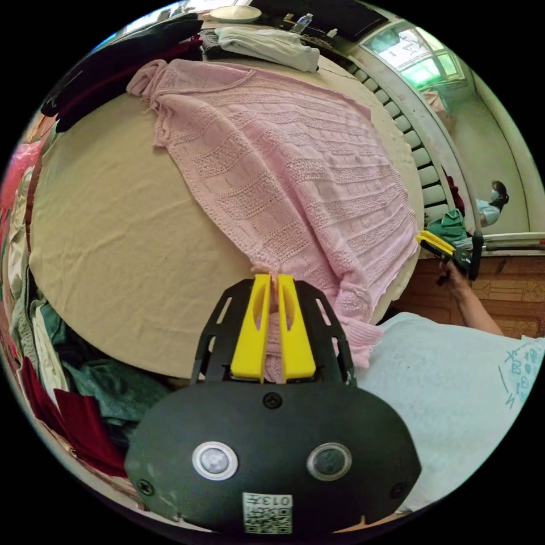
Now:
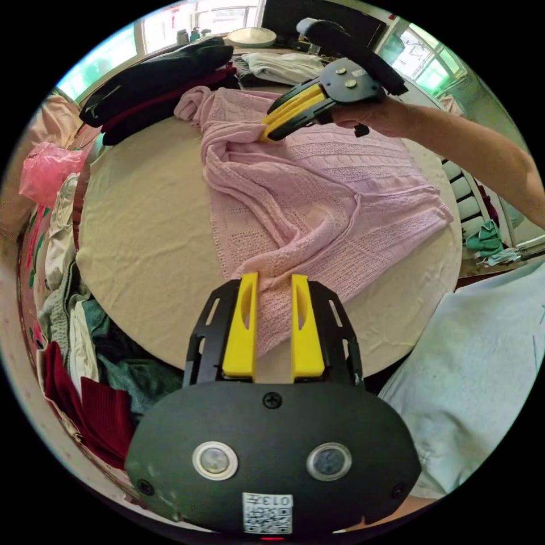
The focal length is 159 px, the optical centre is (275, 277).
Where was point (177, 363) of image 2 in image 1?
[131, 360]
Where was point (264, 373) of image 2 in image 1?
hidden
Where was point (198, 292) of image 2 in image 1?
[141, 285]
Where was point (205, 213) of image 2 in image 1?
[144, 196]
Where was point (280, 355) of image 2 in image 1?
hidden
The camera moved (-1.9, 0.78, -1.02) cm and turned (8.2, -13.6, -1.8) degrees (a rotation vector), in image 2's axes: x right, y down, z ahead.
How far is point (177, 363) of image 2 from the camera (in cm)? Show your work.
Same point in image 1: (131, 360)
Lens distortion: too large to triangulate
Estimated depth ~ 15.3 cm
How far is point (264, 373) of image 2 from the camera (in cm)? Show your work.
Same point in image 1: hidden, so can't triangulate
Estimated depth ~ 16.9 cm
